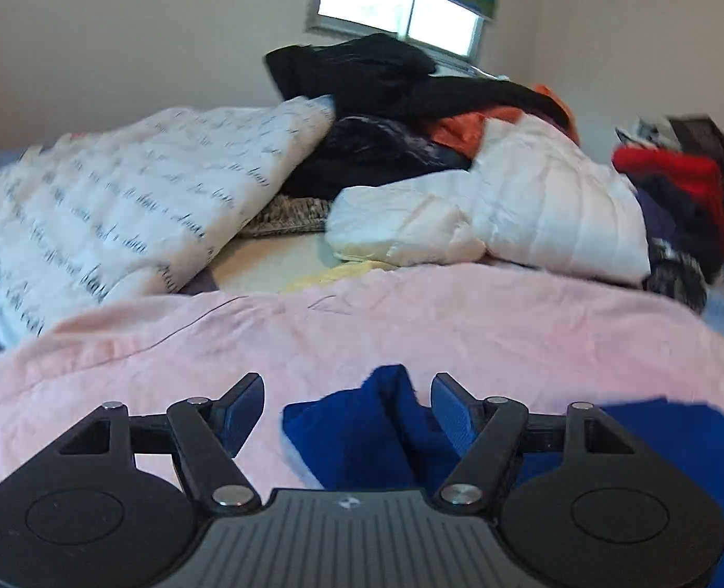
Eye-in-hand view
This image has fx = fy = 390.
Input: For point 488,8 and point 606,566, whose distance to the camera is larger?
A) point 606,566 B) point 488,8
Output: B) point 488,8
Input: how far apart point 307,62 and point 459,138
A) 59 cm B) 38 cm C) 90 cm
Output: B) 38 cm
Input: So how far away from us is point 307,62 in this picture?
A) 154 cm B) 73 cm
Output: B) 73 cm
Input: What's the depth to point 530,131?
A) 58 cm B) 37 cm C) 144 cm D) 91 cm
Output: A) 58 cm
